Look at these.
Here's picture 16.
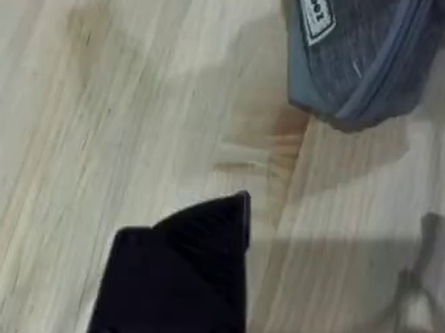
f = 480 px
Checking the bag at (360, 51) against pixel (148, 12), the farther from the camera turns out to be pixel (148, 12).
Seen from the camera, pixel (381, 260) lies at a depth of twenty-six centimetres.
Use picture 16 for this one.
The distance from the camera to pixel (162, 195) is twenty-eight centimetres.
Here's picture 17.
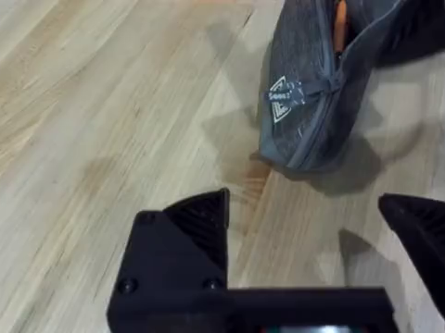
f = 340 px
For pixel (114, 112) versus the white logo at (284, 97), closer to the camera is the white logo at (284, 97).
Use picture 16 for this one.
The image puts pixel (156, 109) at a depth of twenty-nine centimetres.
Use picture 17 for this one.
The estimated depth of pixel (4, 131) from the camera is thirty-five centimetres.
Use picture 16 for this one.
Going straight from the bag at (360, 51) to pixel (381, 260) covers eleven centimetres.
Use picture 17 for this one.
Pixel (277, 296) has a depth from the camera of eleven centimetres.
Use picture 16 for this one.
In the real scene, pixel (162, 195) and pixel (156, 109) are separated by five centimetres, point to point.
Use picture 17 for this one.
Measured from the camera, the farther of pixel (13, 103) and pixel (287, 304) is pixel (13, 103).
